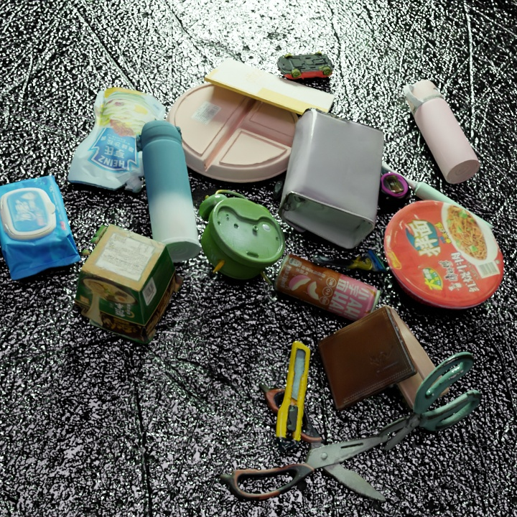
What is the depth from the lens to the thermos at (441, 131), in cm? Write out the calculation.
Edges: (416, 82), (467, 180)
Physical size parallel to the image plane ≈ 19.6 cm
Size in pixels = √((467 − 416)² + (180 − 82)²) = 110 px
Focal length ≈ 660 px
Distance from the camera = focal length × physical size ÷ size in pixels = 660 × 19.6 ÷ 110 = 117.6 cm
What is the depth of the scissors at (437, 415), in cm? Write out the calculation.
Edges: (473, 358), (383, 449)
Physical size parallel to the image plane ≈ 17.0 cm
Size in pixels = √((473 − 383)² + (449 − 358)²) = 128 px
Distance from the camera = focal length × physical size ÷ size in pixels = 660 × 17.0 ÷ 128 = 87.7 cm
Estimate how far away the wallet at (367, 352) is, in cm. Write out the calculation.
Edges: (326, 375), (402, 339)
Physical size parallel to the image plane ≈ 11.4 cm
Size in pixels = √((402 − 326)² + (375 − 339)²) = 84 px
Distance from the camera = focal length × physical size ÷ size in pixels = 660 × 11.4 ÷ 84 = 89.6 cm
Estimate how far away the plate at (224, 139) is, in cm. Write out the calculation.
Edges: (167, 116), (289, 156)
Physical size parallel to the image plane ≈ 21.2 cm
Size in pixels = √((289 − 167)² + (156 − 116)²) = 128 px
Distance from the camera = focal length × physical size ÷ size in pixels = 660 × 21.2 ÷ 128 = 109.3 cm
